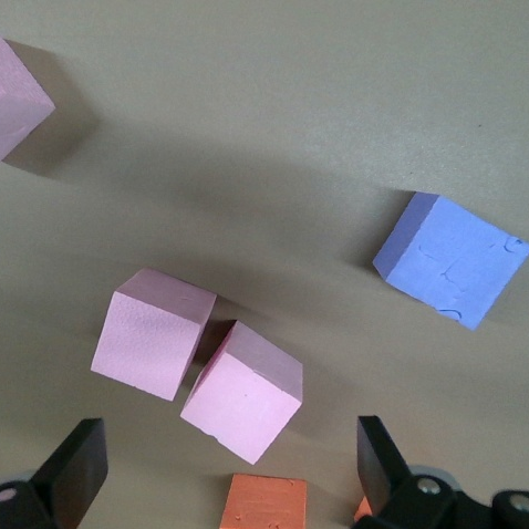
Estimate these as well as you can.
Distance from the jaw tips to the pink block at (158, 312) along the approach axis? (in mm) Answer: 109 mm
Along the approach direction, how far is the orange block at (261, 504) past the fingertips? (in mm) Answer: 151 mm
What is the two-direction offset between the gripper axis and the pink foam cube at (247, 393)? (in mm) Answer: Right by 4 mm, then down by 36 mm
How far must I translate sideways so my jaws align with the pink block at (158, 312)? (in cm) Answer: Left by 5.2 cm
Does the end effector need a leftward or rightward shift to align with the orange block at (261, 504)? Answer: Right
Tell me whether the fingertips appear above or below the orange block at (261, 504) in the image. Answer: Above
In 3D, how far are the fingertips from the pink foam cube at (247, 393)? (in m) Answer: 0.118 m
